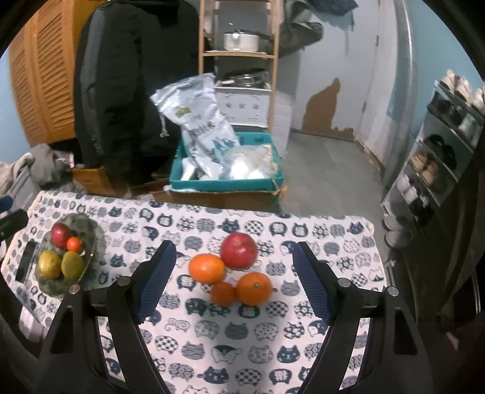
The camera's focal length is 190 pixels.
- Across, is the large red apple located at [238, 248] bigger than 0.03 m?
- Yes
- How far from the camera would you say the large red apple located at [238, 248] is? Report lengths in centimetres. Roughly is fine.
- The depth is 32 cm.
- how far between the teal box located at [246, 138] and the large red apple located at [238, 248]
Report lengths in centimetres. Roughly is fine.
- Estimated: 52 cm.
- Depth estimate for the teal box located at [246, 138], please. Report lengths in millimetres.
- Roughly 722 mm.
